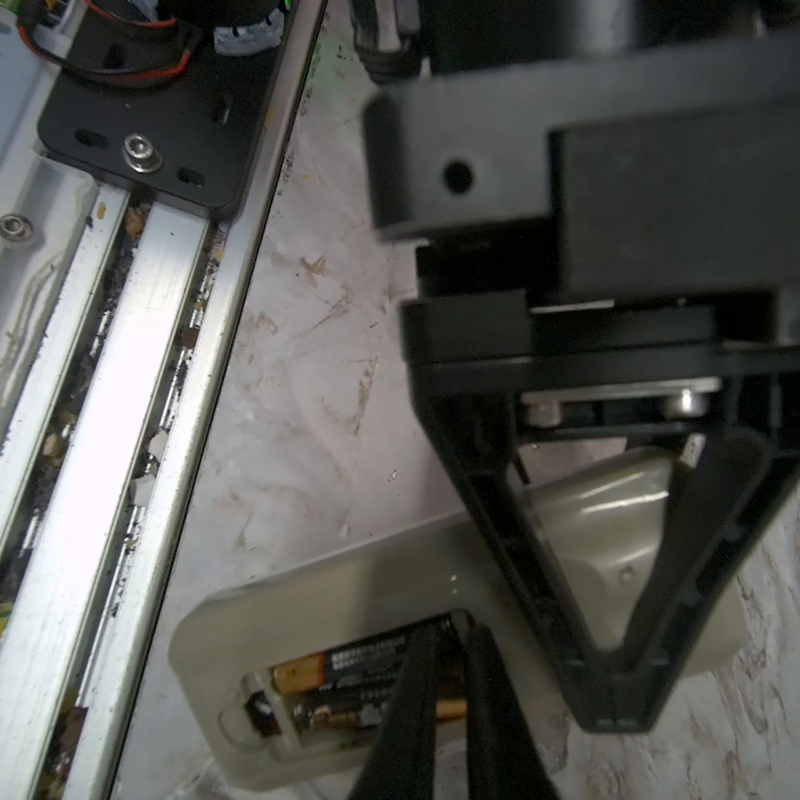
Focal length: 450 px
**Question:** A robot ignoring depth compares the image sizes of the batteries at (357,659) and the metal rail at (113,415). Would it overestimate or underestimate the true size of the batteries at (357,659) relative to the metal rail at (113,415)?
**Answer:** Overestimate

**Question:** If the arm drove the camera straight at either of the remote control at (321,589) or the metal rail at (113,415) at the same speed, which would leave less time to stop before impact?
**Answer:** The remote control

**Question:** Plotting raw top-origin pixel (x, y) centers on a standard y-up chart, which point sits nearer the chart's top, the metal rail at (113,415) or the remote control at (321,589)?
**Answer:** The remote control

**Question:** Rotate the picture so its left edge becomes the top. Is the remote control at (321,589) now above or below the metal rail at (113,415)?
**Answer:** Below

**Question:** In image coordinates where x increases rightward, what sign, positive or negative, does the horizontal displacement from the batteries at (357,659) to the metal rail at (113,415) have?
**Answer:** Negative

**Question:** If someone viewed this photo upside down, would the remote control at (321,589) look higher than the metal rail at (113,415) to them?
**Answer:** Yes

